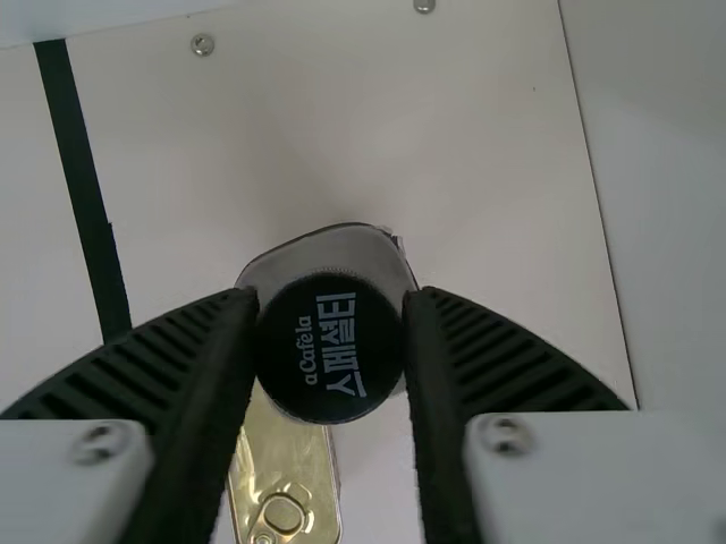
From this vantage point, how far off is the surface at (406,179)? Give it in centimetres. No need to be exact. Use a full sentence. The range from the camera to the surface at (406,179) is 28 cm.
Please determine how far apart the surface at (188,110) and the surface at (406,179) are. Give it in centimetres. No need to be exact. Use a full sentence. A straight line from the surface at (188,110) to the surface at (406,179) would be 14 cm long.
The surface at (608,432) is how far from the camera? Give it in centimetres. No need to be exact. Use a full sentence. In camera coordinates, the surface at (608,432) has a depth of 6 cm.
